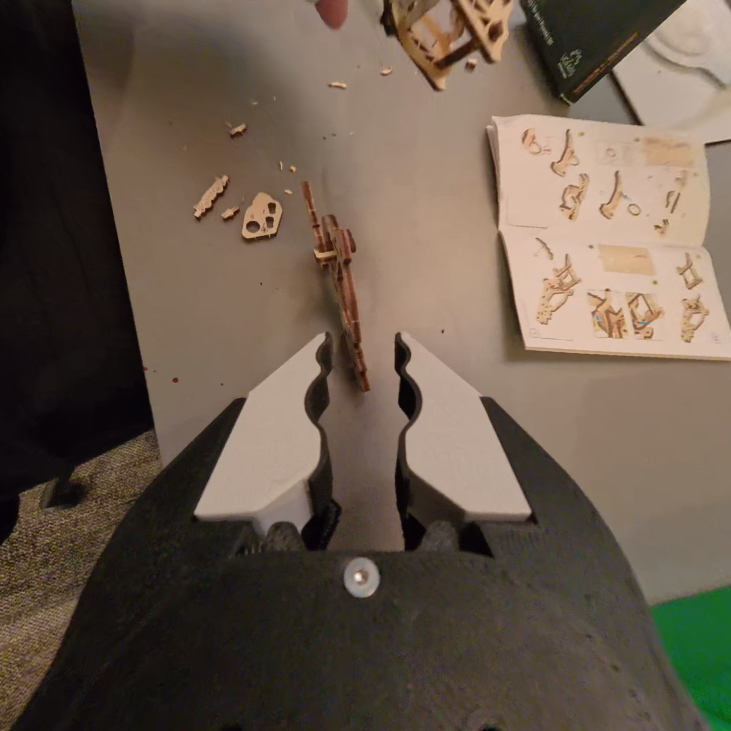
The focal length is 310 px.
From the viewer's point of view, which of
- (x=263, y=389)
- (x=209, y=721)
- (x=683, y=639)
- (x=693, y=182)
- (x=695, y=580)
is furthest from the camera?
(x=693, y=182)

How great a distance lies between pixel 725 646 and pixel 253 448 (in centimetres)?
21.5

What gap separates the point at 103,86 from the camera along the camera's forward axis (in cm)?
19.2

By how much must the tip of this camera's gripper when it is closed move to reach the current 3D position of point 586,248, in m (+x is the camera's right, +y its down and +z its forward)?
(0.151, -0.066, 0.058)

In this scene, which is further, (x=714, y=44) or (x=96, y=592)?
(x=714, y=44)

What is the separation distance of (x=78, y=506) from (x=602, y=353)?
1.031 m

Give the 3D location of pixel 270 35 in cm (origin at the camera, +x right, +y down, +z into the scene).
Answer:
(-6.8, -23.6, 21.9)

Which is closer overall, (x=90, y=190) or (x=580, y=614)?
(x=580, y=614)

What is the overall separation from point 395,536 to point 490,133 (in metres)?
0.277

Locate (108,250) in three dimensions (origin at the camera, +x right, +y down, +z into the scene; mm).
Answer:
(-148, -66, 177)

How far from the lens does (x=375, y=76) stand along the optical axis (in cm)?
22.5

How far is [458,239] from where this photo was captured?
0.205 m

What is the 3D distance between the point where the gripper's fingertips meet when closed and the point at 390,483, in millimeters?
81

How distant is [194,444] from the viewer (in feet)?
0.256

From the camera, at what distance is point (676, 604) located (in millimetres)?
167

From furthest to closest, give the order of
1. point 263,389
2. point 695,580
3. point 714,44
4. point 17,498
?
point 17,498 → point 714,44 → point 695,580 → point 263,389

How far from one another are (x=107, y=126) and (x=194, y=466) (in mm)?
236

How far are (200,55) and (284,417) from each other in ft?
0.886

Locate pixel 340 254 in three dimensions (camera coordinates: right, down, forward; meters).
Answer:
(-0.012, -0.051, 0.142)

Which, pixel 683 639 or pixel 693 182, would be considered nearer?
pixel 683 639

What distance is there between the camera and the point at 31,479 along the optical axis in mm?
198

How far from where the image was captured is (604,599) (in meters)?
0.051

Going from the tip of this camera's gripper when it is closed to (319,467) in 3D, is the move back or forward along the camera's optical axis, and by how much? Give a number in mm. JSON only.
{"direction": "back", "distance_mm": 81}

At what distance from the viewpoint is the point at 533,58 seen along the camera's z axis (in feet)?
0.824

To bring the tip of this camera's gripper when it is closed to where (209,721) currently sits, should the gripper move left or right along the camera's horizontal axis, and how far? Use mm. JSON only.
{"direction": "left", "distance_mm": 19}

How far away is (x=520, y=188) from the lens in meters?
0.211

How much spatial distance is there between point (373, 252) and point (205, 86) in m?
0.159
